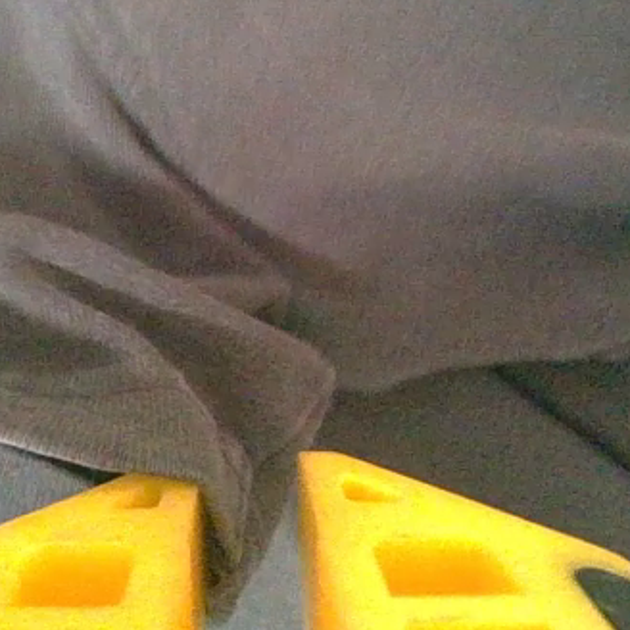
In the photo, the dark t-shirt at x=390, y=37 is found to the right of the gripper.
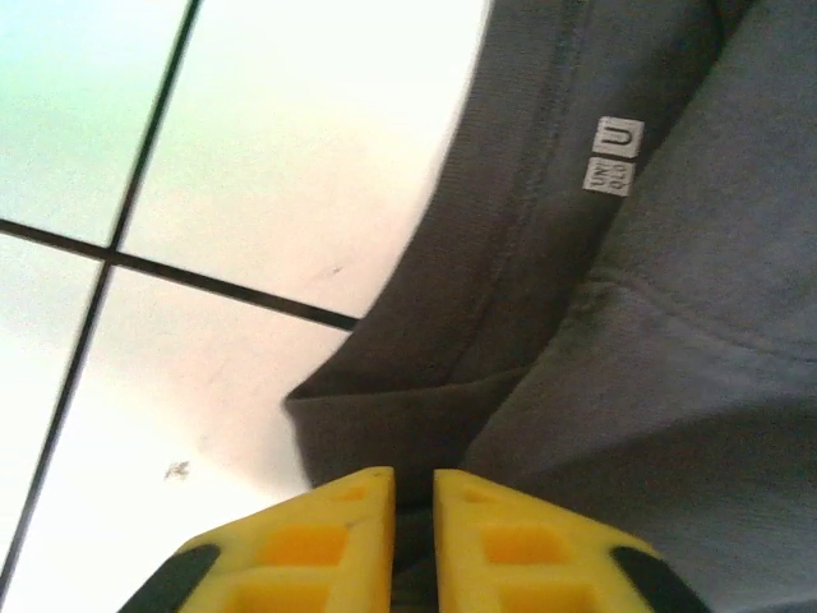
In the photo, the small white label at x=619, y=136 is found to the right of the gripper.
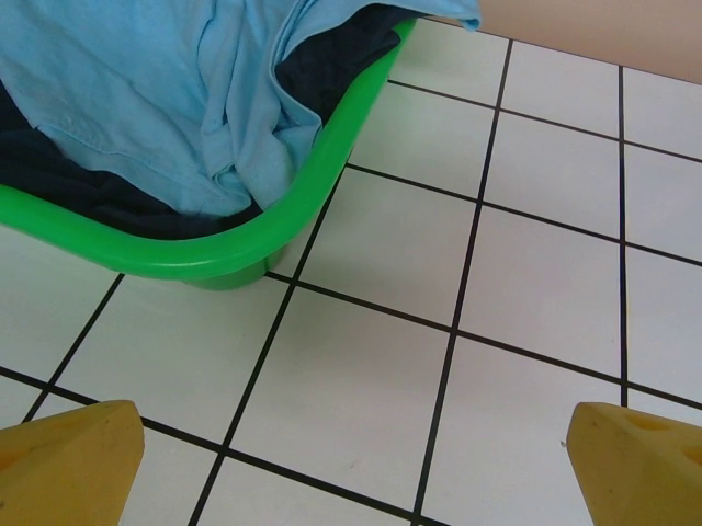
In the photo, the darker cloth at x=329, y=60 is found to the left of the gripper.
